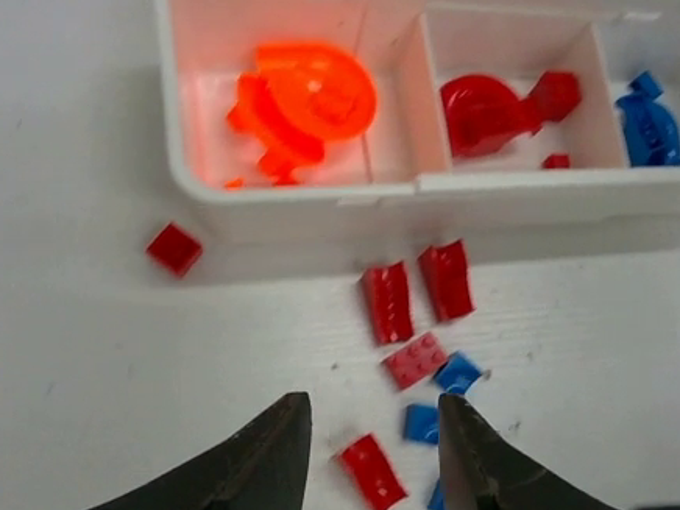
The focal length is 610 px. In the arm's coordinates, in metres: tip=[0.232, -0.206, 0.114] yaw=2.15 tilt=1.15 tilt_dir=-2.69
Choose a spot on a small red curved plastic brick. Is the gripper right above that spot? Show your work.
Small red curved plastic brick: pixel (365, 462)
Where the gripper would land: (319, 442)
Offset right in the picture ≈ 0.017 m
Offset up in the picture ≈ -0.009 m
Picture right, in the arm's axes = (cos(yaw), sin(yaw)) = (cos(2.15), sin(2.15)) = (-0.547, 0.837)
Picture up, in the arm's axes = (-sin(yaw), cos(yaw)) = (-0.837, -0.547)
Move = offset right × picture right + offset up × picture up = 0.017 × (-0.547, 0.837) + (-0.009) × (-0.837, -0.547) = (-0.002, 0.019) m
Goal = tip + move = (0.232, -0.206) + (-0.002, 0.019) = (0.230, -0.187) m
Length of the move = √((-0.002)² + 0.019²) = 0.019 m
Lined up (within 0.02 m)? 0.019 < 0.02, so yes
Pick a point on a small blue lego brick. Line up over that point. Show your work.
Small blue lego brick: pixel (459, 373)
Where the gripper would land: (319, 442)
Offset right in the picture ≈ 0.059 m
Offset up in the picture ≈ 0.030 m
Picture right, in the arm's axes = (cos(yaw), sin(yaw)) = (cos(2.15), sin(2.15)) = (-0.547, 0.837)
Picture up, in the arm's axes = (-sin(yaw), cos(yaw)) = (-0.837, -0.547)
Move = offset right × picture right + offset up × picture up = 0.059 × (-0.547, 0.837) + 0.030 × (-0.837, -0.547) = (-0.057, 0.033) m
Goal = tip + move = (0.232, -0.206) + (-0.057, 0.033) = (0.175, -0.173) m
Length of the move = √((-0.057)² + 0.033²) = 0.066 m
Already lined up (within 0.02 m)? 0.066 ≥ 0.02, so no
